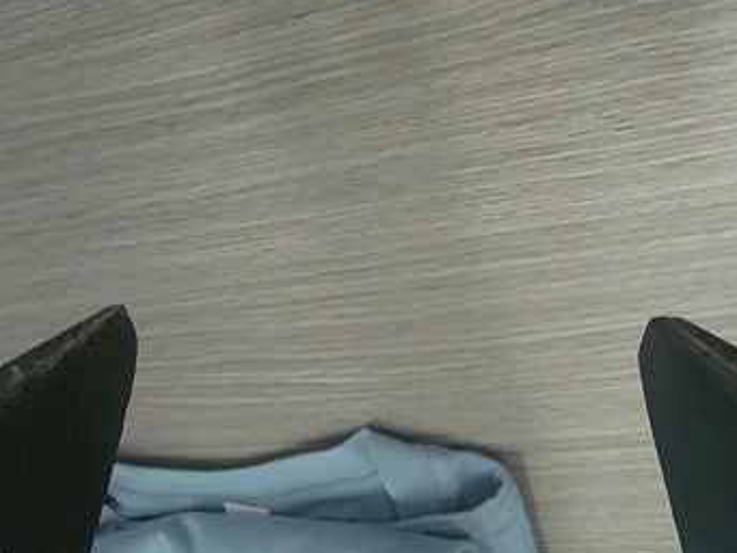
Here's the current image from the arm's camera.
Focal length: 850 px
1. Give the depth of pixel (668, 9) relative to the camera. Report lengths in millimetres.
Roughly 247 millimetres.
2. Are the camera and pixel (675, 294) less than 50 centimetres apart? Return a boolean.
True
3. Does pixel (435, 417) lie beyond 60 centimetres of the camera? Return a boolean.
False
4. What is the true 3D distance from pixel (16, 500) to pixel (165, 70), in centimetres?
Roughly 23.4 centimetres.
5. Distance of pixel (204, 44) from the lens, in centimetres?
Roughly 30.3 centimetres.
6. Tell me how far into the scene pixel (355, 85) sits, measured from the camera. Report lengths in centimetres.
Roughly 29.2 centimetres.
